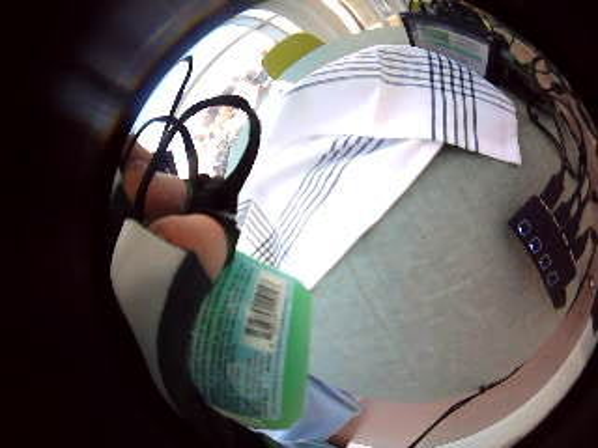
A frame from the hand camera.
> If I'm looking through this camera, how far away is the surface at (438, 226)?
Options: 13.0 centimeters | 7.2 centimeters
13.0 centimeters
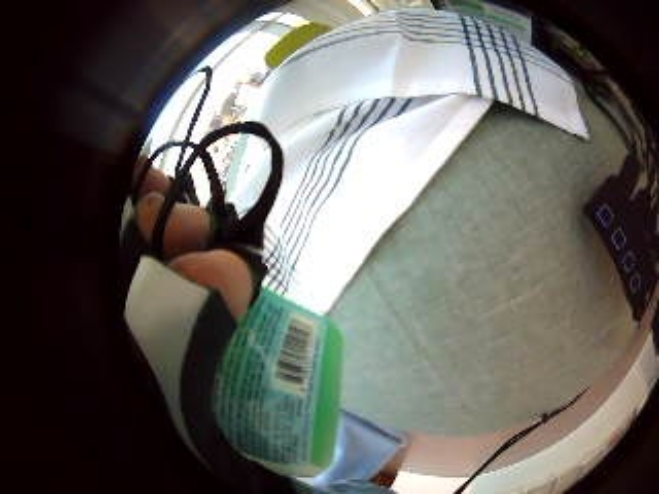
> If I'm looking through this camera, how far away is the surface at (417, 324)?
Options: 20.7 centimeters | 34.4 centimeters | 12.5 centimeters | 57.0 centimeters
12.5 centimeters
